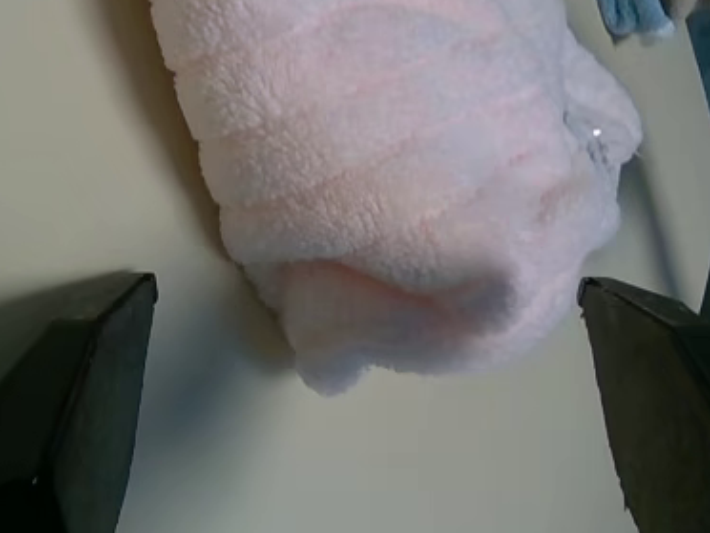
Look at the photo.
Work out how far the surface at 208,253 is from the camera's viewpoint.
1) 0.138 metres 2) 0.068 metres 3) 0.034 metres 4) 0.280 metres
1
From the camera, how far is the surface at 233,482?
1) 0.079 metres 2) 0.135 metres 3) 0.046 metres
2
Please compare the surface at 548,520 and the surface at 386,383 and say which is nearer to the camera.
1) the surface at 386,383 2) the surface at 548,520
1
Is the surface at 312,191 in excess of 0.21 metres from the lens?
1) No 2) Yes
1
